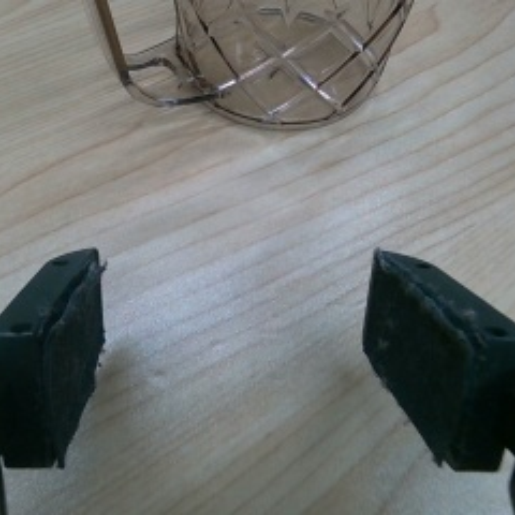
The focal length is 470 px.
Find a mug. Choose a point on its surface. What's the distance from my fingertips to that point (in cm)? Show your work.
Where the fingertips would meet: at (231, 288), depth ≈ 11.4 cm
Mug: at (280, 59), depth ≈ 12.9 cm
Ahead = object depth − fingertip depth = 12.9 − 11.4 = 1.5 cm
Right of the fingertips ≈ 1.5 cm
Down from the fingertips ≈ -6.3 cm
Distance = √(ahead² + right² + down²) = √(1.5² + 1.5² + (-6.3)²) = 6.6 cm
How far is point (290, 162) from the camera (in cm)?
14.5
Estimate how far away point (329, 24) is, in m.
0.12
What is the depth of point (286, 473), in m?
0.10
